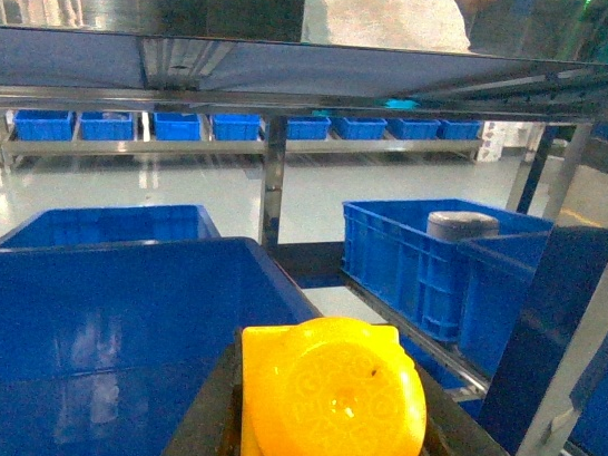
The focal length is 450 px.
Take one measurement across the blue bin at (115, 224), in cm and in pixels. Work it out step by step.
Physical span ≈ 33.1 cm
Opposite edges: (13, 230), (211, 220)
Span in the image = sqrt((211 - 13)^2 + (230 - 220)^2) = 198 px
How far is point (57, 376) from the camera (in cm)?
56.2
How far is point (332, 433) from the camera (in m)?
0.064
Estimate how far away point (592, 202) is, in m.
0.224
